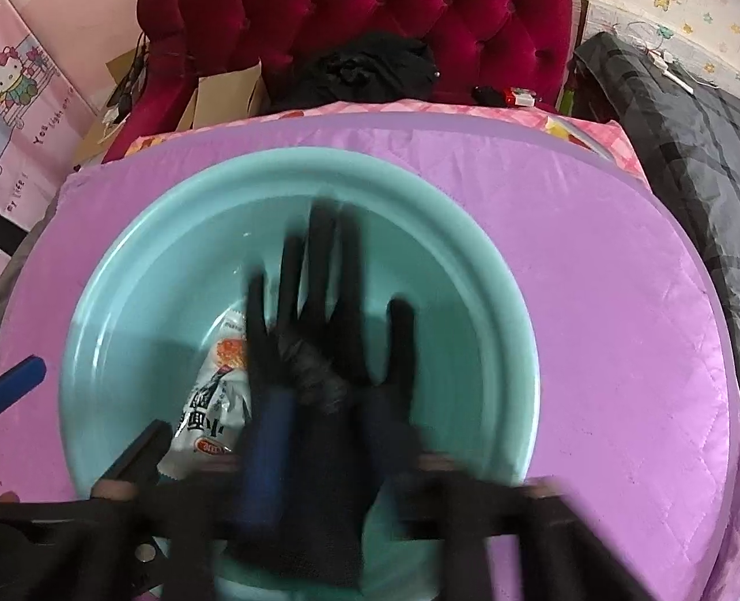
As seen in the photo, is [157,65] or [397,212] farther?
[157,65]

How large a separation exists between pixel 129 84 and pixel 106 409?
1.120 meters

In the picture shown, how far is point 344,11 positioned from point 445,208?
87.6 cm

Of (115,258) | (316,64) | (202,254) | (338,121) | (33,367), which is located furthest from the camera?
(316,64)

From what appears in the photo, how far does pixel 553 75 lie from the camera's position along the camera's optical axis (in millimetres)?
783

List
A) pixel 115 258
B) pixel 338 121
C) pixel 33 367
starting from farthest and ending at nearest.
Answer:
1. pixel 338 121
2. pixel 115 258
3. pixel 33 367

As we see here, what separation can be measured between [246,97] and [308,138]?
617 mm

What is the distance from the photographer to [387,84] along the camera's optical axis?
691 mm

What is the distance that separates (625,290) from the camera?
236mm

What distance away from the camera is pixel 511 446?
132 mm

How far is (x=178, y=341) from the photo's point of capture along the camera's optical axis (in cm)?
23.7

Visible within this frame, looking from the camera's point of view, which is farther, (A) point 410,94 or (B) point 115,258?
(A) point 410,94

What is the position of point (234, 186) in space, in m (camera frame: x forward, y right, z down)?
(0.207, -0.085, -0.074)

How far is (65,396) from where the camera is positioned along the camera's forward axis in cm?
15.3

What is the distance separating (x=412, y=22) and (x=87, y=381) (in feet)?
3.261

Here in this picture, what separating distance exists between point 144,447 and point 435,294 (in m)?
0.166

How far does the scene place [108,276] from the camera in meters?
0.184

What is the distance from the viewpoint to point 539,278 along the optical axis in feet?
0.821

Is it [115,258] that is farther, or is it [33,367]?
[115,258]

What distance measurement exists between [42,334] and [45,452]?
0.134 metres

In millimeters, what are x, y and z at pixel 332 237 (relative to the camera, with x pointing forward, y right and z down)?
(208, -22, -38)

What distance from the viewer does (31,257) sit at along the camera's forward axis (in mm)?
303

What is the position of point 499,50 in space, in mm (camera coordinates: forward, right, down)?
(748, 378, -679)
